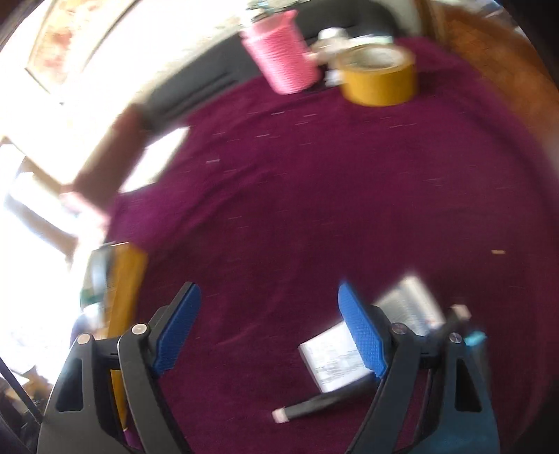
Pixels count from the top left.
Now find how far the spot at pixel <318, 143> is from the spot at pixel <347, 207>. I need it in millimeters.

They're about 103 mm apart.

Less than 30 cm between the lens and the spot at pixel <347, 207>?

yes

